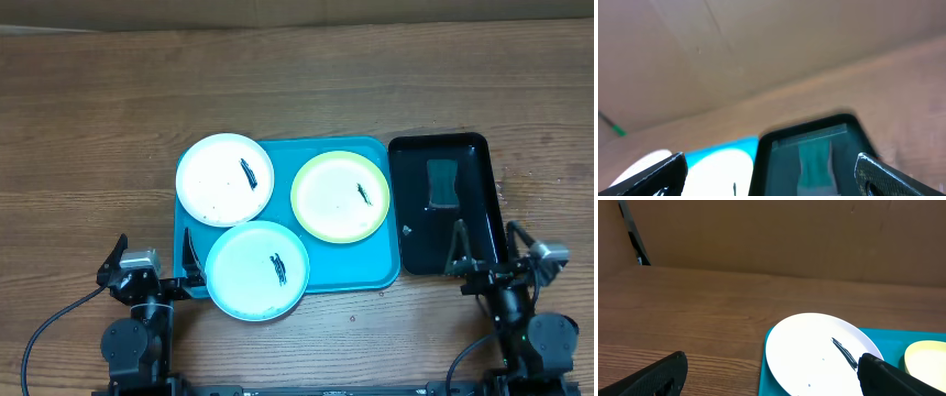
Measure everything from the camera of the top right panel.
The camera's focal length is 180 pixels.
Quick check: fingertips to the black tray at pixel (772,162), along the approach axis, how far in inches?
~7.2 inches

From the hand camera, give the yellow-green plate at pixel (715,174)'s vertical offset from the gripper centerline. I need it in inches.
9.0 inches down

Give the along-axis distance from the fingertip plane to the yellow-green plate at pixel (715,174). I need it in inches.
~7.6 inches

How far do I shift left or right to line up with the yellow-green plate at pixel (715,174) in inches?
4.6 inches to the left

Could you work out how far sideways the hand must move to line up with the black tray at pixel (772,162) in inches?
0.1 inches to the right

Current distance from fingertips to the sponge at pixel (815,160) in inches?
~9.2 inches

